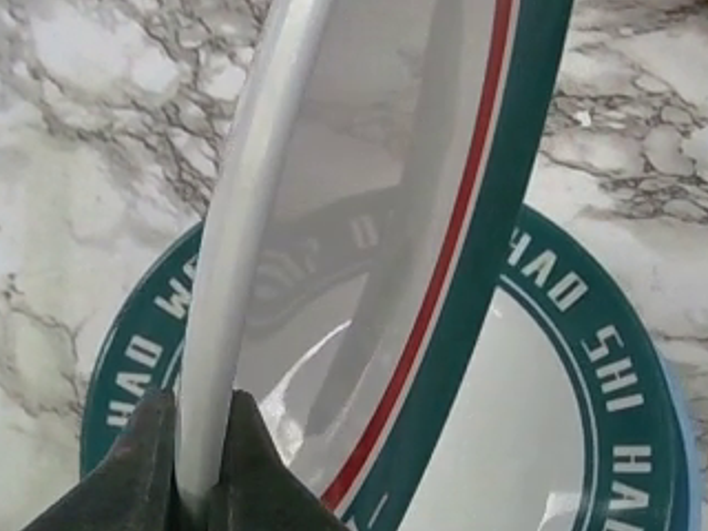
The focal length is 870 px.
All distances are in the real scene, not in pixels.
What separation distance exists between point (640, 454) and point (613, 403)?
1.8 cm

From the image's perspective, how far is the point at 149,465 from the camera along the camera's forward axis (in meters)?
0.103

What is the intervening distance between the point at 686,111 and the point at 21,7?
1.194 feet

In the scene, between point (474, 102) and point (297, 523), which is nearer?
point (297, 523)

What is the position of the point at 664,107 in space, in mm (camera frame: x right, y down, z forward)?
(128, -66, 382)

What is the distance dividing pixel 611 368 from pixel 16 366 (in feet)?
0.862

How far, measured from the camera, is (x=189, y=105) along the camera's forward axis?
0.438 m

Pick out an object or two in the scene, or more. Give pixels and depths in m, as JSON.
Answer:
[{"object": "white plate", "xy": [383, 138], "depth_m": 0.189}]

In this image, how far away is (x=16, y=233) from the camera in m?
0.428

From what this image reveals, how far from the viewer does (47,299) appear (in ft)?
1.333

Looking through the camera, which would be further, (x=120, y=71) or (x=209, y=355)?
(x=120, y=71)

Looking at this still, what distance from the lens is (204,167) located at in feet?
1.375

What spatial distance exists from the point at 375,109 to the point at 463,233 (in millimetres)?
53

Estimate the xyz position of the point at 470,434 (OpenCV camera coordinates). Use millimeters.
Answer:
(40, 59, 308)

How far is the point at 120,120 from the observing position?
0.444m

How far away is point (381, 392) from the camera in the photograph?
207 mm

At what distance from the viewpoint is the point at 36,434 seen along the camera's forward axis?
1.238ft

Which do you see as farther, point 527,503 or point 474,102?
point 527,503
